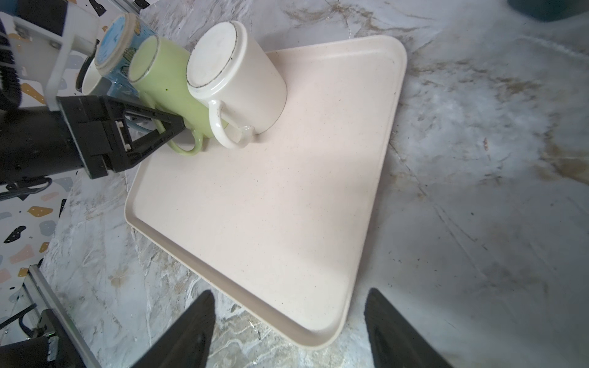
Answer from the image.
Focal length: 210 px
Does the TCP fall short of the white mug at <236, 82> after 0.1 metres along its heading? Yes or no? Yes
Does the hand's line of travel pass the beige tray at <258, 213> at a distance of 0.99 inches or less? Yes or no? No
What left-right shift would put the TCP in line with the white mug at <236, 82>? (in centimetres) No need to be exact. I'd say 5 centimetres left.
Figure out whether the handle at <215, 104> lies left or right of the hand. I'm going with left.
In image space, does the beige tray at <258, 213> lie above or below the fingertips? In the photo, the beige tray at <258, 213> is above the fingertips.
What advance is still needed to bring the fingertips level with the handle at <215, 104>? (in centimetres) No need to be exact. Approx. 14 centimetres.
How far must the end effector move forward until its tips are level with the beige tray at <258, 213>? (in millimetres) Around 126 millimetres to go.
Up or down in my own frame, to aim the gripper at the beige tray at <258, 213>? You'd move down.
